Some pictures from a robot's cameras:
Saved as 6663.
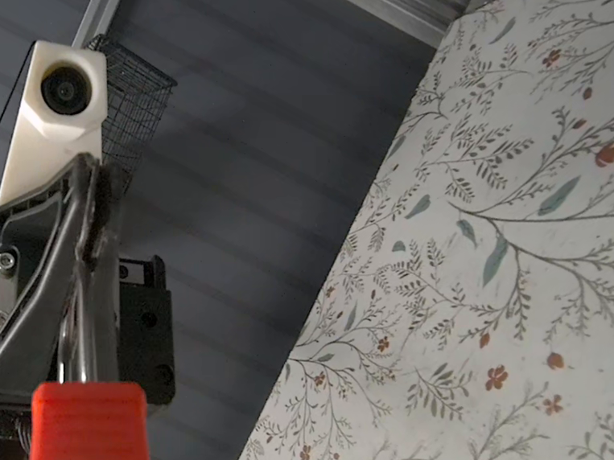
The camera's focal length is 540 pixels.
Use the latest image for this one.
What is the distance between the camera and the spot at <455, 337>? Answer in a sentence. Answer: Looking through the camera, the spot at <455, 337> is about 18.7 inches away.
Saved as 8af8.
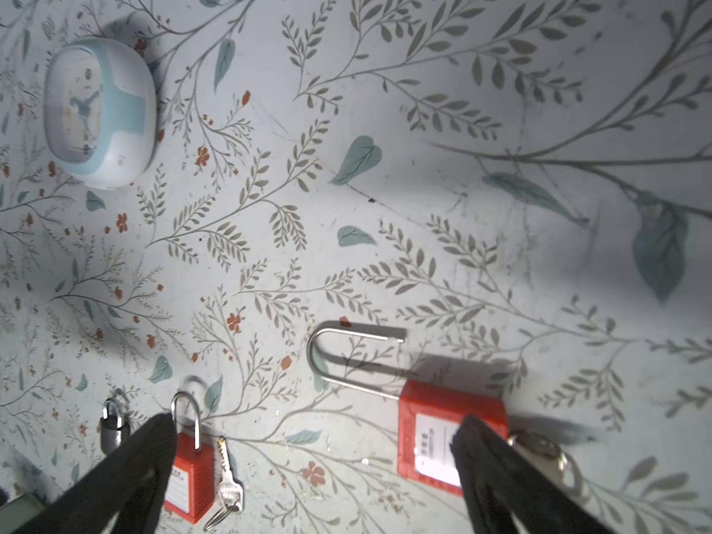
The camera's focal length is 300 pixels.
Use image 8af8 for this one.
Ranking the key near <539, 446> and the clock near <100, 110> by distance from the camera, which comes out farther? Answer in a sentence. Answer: Seen from the camera, of the key near <539, 446> and the clock near <100, 110> the further one is the clock.
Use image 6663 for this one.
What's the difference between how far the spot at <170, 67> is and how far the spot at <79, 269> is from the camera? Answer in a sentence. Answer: The spot at <170, 67> sits deeper in the scene than the spot at <79, 269>, by 21.3 inches.
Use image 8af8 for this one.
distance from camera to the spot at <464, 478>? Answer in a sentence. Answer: Looking through the camera, the spot at <464, 478> is about 3.8 inches away.
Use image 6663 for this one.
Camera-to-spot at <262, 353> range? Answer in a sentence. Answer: Along the camera's viewing axis, the spot at <262, 353> is 28.8 inches out.
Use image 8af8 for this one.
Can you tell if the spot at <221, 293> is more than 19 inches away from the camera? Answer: Nope.
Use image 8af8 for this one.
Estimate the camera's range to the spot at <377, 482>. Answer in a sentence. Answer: From the lens, the spot at <377, 482> is about 7.1 inches away.
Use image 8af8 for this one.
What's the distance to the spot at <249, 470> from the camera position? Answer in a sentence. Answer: The spot at <249, 470> appears at a camera distance of 8.3 inches.
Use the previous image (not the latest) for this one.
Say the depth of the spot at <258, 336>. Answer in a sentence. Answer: Measured from the camera, the spot at <258, 336> is 28.6 inches away.
